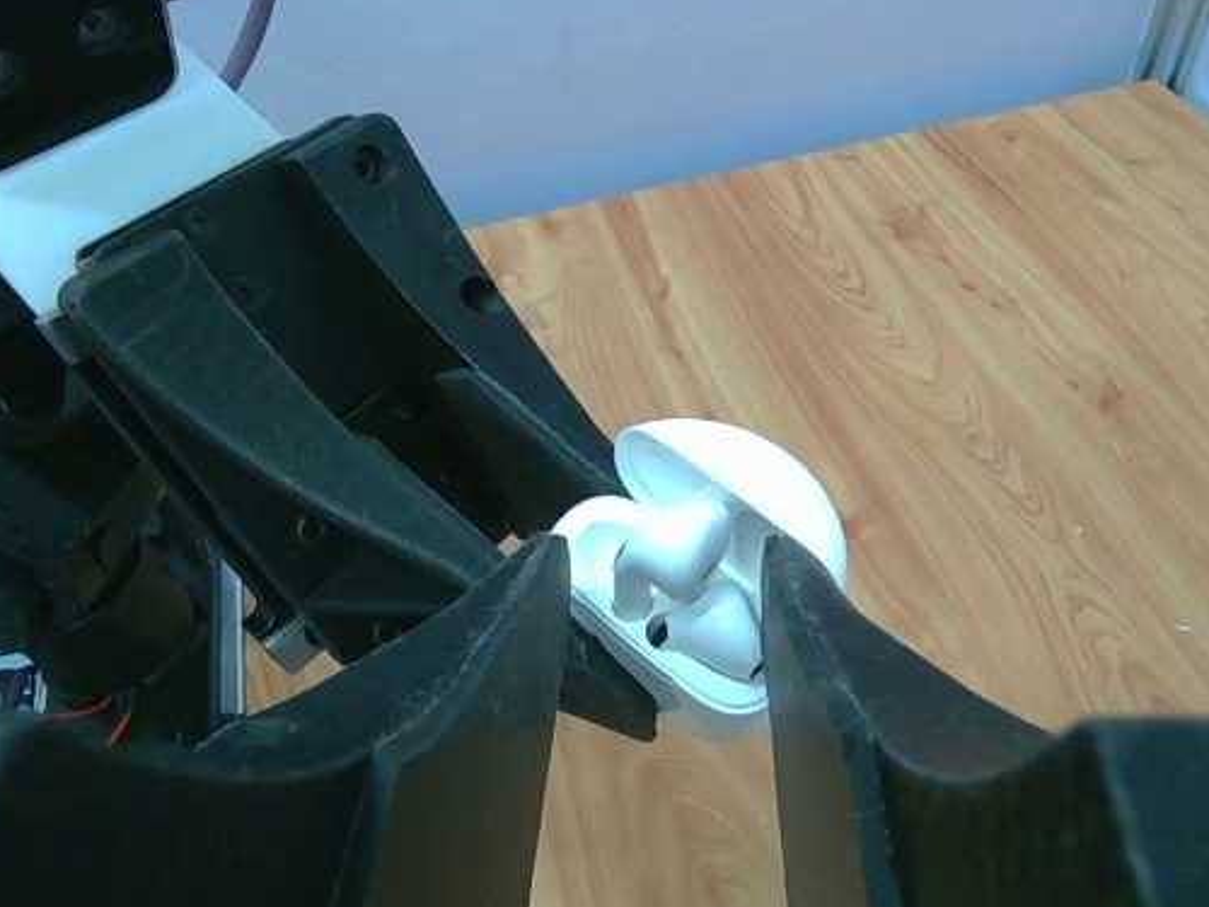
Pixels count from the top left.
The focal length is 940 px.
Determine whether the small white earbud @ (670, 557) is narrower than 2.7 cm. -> Yes
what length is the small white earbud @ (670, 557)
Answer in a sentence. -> A ruler laid along the small white earbud @ (670, 557) would read about 2.4 cm.
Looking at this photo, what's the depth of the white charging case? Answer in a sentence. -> Seen from the camera, the white charging case lies at a depth of 15.6 cm.
